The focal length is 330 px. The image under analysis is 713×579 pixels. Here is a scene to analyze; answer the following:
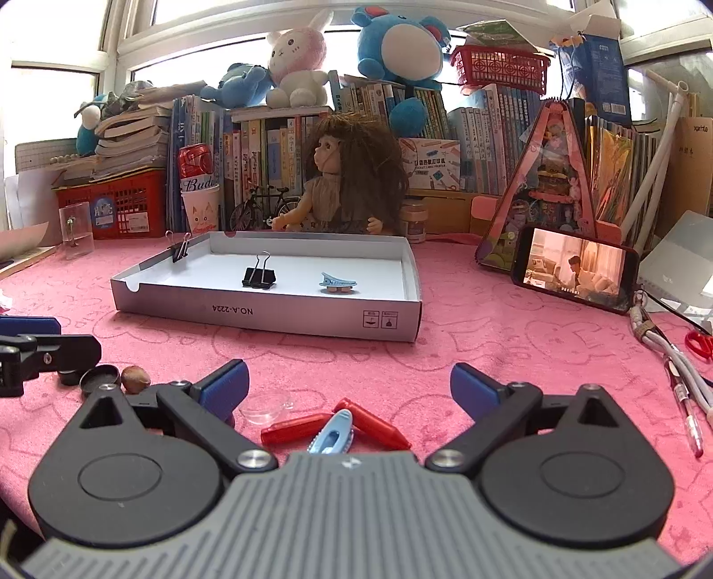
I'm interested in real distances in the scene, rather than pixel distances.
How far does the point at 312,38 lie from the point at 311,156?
12.87 inches

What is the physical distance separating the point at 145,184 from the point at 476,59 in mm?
747

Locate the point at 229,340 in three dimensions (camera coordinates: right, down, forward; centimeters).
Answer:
(-9.9, 4.6, 25.4)

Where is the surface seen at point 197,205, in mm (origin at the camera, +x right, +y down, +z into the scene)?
(-292, -149, 567)

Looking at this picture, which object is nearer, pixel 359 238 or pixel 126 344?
pixel 126 344

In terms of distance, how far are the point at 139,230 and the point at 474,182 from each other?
0.720 meters

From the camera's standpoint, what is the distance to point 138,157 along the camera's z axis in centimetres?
57.1

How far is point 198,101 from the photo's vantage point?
22.52 inches

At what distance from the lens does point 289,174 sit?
64.9 centimetres

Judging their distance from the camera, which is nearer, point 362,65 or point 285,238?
point 285,238

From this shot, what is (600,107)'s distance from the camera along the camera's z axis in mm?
486

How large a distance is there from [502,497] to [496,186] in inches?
25.72

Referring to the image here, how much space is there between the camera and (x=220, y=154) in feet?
2.044

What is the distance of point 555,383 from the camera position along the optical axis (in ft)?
0.662

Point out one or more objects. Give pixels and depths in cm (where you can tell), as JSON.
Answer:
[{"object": "blue hair clip", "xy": [332, 434], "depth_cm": 15.4}, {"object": "clear lid", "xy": [266, 408]}, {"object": "tray", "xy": [268, 312], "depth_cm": 26.4}]

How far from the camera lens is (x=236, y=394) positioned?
11.3cm

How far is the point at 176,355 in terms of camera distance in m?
0.227

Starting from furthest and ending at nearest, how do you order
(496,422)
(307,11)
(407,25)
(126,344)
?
1. (307,11)
2. (407,25)
3. (126,344)
4. (496,422)
